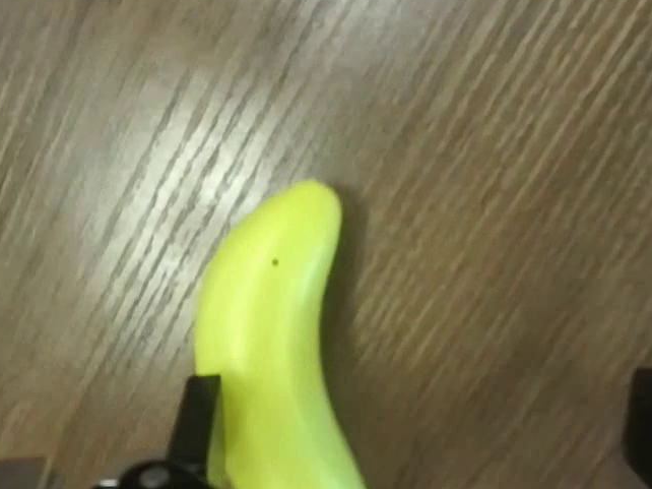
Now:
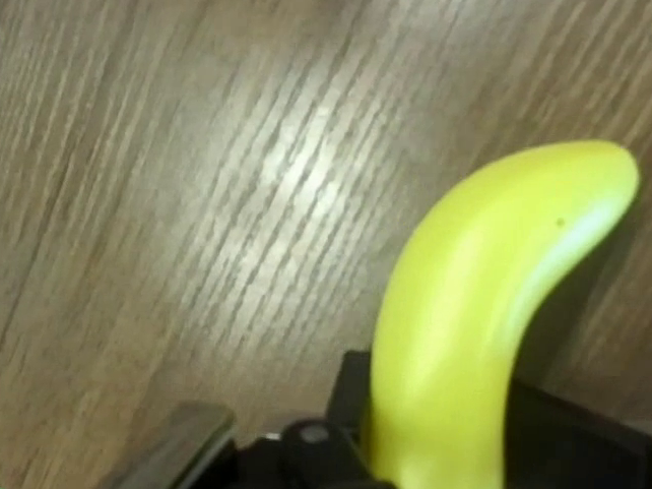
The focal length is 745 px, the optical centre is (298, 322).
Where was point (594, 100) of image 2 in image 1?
[503, 139]
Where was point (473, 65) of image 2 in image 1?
[398, 103]
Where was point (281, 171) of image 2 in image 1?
[220, 191]
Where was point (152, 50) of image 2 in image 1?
[95, 71]
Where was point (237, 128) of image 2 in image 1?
[177, 149]
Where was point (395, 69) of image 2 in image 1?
[328, 103]
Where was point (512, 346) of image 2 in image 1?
moved
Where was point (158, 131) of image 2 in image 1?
[99, 149]
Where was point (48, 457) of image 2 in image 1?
out of view
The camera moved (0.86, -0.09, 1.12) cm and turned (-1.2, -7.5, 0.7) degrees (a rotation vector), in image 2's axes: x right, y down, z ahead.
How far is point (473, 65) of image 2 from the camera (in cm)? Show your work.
Match in image 1: (398, 103)
Lens distortion: small
Without the rotation = (398, 103) rotated by (1.2, 7.5, -0.7) degrees = (498, 78)
Shift in x = 498 - 473 = 25 px
Pixels from centre = 498 - 298 = 200 px
Depth = (focal length · move right - pixels from centre · move ahead) / shift = (745 · 0.86 - 200 · 1.12) / 25 = (640.7 - 224) / 25 = 416.7 / 25 = 16.7 cm
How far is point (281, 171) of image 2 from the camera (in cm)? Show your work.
Match in image 1: (220, 191)
Lens distortion: small
Without the rotation = (220, 191) rotated by (1.2, 7.5, -0.7) degrees = (316, 176)
Shift in x = 316 - 281 = 35 px
Pixels from centre = 316 - 298 = 18 px
Depth = (focal length · move right - pixels from centre · move ahead) / shift = (745 · 0.86 - 18 · 1.12) / 35 = (640.7 - 20.16) / 35 = 620.54 / 35 = 17.7 cm
